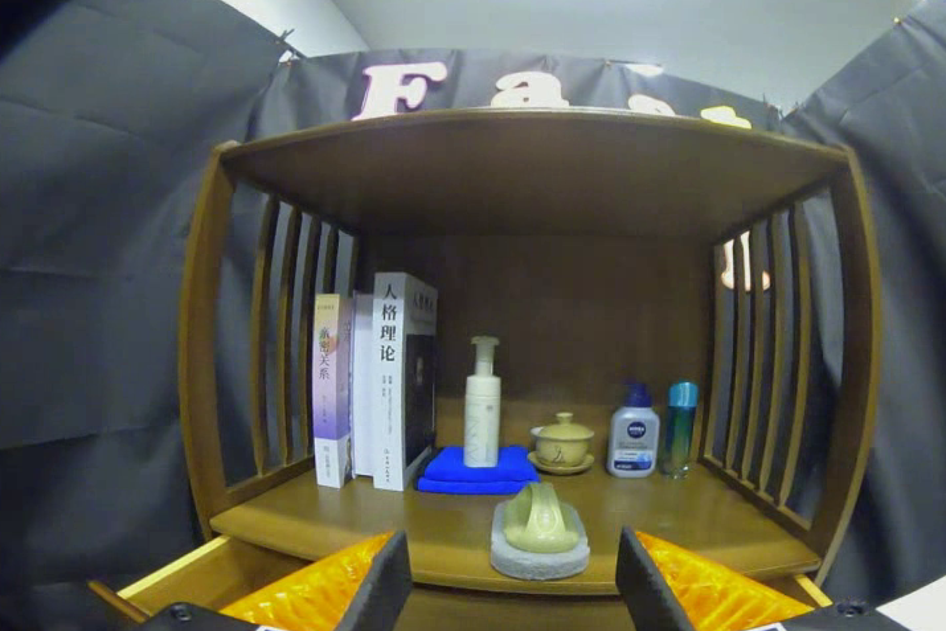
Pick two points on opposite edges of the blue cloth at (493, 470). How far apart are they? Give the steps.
True size ~ 12.6 cm
Opposite edges: (425, 470), (536, 470)
Size in pixels = 536 - 425 = 111 px
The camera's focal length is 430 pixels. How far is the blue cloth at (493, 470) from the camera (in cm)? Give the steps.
Distance = focal length * true size / size in pixels = 430 * 12.6 / 111 = 48.8 cm
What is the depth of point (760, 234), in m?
0.434
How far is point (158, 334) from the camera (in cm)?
68.5
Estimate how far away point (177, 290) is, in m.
0.728
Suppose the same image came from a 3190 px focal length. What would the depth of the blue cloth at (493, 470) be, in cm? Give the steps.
Distance = focal length * true size / size in pixels = 3190 * 12.6 / 111 = 362.1 cm
